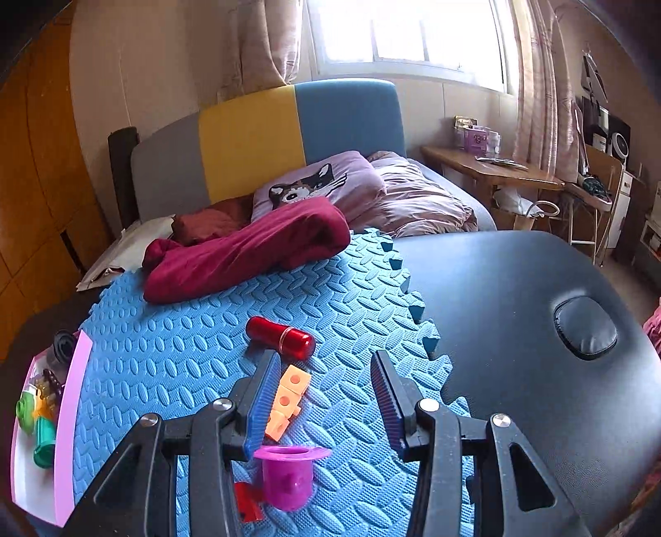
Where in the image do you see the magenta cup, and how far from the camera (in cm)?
(289,475), 12.2 cm

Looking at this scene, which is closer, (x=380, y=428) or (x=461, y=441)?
(x=461, y=441)

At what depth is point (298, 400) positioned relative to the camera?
0.589ft

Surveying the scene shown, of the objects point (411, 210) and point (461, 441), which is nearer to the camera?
point (461, 441)

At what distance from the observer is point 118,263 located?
502mm

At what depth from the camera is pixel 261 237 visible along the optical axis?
0.317 meters

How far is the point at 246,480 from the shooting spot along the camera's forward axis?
0.144 meters

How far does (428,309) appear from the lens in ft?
0.911

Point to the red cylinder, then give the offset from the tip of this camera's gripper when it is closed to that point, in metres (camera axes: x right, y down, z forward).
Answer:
(281,335), offset (-0.040, 0.006, 0.093)

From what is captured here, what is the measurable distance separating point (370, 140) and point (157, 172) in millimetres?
845

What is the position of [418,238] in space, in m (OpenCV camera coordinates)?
(0.164, -0.088, 0.417)

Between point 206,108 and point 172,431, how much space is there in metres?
1.078

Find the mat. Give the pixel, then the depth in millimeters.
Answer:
(165, 351), 249 millimeters

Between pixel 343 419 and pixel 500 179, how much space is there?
0.862 m

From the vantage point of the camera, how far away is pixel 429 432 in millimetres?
67

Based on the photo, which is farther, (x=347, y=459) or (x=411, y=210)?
(x=411, y=210)

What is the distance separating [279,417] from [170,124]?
3.680ft

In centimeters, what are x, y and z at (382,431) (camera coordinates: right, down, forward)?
(4.4, 10.9, 16.9)

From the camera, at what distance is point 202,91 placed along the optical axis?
2.607 feet

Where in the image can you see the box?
(70, 413)

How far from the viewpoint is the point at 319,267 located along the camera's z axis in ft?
1.119
